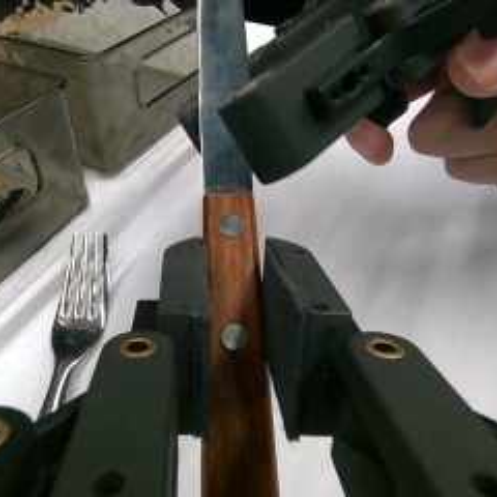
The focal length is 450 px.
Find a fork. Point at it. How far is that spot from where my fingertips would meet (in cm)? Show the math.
Where the fingertips would meet: pixel (232, 278), depth ≈ 11.4 cm
Fork: pixel (79, 301), depth ≈ 22.0 cm
Ahead = object depth - fingertip depth = 22.0 - 11.4 = 10.6 cm
Right of the fingertips ≈ -6.6 cm
Down from the fingertips ≈ 1.8 cm
Total distance = √(ahead² + right² + down²) = √(10.6² + (-6.6)² + 1.8²) = 12.6 cm
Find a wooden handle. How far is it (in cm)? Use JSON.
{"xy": [232, 311], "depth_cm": 9.2}
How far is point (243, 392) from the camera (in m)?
0.08
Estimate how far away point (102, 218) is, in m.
0.27
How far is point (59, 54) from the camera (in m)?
0.24
